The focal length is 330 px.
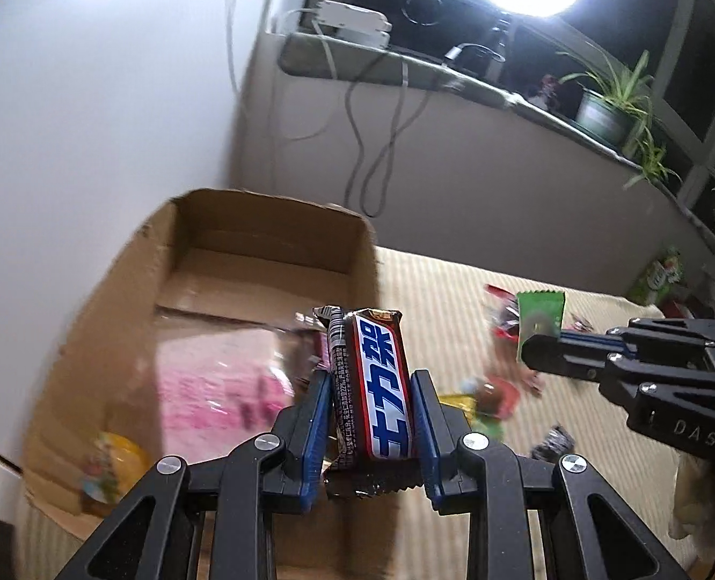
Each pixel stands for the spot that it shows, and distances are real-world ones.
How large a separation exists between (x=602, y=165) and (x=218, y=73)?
2.551ft

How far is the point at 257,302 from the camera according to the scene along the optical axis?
25.1cm

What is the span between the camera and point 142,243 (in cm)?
20.1

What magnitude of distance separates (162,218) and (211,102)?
0.258m

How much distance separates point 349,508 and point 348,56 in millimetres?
602

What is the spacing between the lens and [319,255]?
291mm

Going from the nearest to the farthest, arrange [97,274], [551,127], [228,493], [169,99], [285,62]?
1. [228,493]
2. [97,274]
3. [169,99]
4. [285,62]
5. [551,127]

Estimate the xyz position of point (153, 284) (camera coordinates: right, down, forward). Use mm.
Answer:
(-155, -4, 218)

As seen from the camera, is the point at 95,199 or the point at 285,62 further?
the point at 285,62

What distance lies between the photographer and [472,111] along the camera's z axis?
1.702 ft

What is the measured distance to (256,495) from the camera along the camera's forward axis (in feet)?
0.195

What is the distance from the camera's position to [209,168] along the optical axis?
448 millimetres

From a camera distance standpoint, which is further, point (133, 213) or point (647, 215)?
point (647, 215)

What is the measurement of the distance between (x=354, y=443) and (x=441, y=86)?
1.910ft

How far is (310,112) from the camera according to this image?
0.535 m

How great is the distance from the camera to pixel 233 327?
8.96 inches

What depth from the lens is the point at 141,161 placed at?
0.843ft

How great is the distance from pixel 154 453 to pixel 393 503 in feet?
0.453

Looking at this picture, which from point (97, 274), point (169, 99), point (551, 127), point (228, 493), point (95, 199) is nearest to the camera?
point (228, 493)

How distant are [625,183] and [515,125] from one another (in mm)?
362

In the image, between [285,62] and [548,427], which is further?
[285,62]

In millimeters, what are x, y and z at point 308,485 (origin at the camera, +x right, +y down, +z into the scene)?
(-12, 47, 69)

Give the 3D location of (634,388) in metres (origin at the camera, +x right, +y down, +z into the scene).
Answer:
(0.108, 0.039, 0.091)
